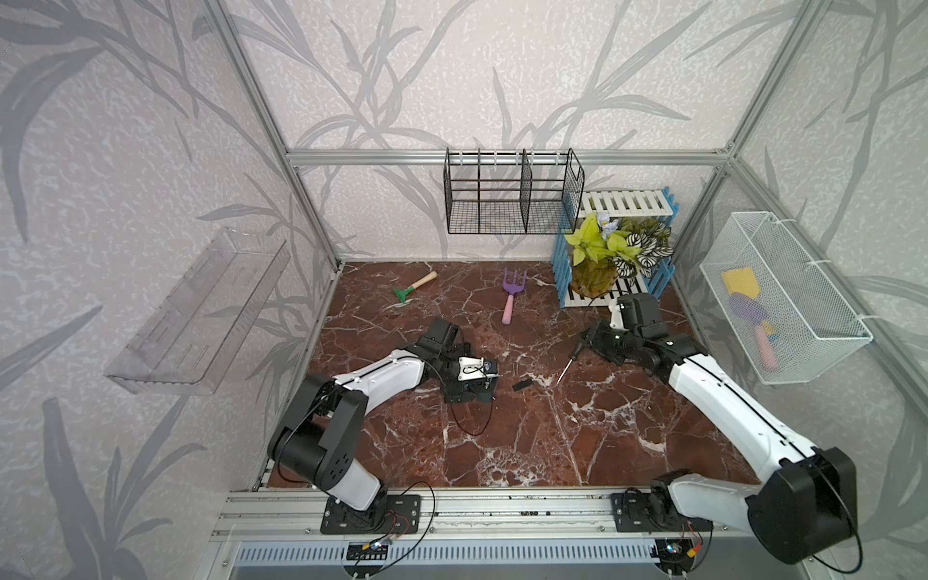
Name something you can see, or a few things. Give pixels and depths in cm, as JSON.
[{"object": "green rake wooden handle", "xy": [401, 294], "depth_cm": 113.3}, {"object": "purple pink garden trowel", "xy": [742, 304], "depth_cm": 89.4}, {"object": "glass vase with plants", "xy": [606, 251], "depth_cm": 92.2}, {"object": "purple pink garden fork", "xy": [513, 288], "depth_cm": 115.5}, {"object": "aluminium base rail", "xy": [274, 514], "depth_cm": 76.4}, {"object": "yellow sponge", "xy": [745, 283], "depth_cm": 86.0}]
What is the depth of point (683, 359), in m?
0.55
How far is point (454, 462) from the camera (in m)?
0.82
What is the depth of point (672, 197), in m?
0.99
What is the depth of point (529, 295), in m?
1.14
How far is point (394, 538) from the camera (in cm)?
71.6
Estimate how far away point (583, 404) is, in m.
0.91
